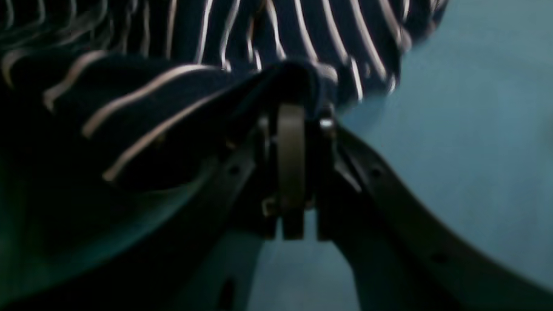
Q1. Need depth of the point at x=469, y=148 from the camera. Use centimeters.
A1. 27.4 cm

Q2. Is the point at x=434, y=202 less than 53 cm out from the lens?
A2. yes

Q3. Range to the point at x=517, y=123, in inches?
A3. 10.8 in

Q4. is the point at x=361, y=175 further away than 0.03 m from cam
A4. yes

